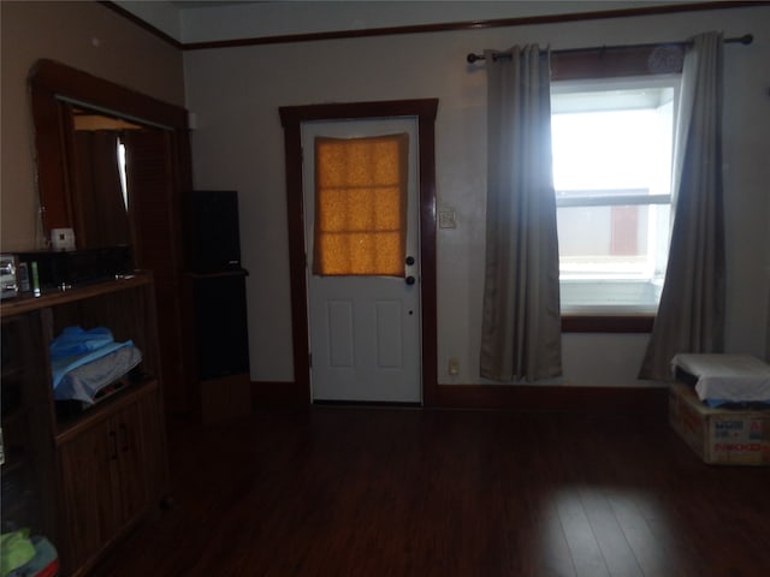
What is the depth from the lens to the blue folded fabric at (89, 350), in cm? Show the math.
Edges: (52, 385), (131, 341)
Actual size across the line of sight ≈ 36.7 cm
Size in the image = √((131 − 52)² + (385 − 341)²) = 90 px
Focal length ≈ 550 px
Depth = focal length × actual size / size in the image = 550 × 36.7 / 90 = 224.3 cm
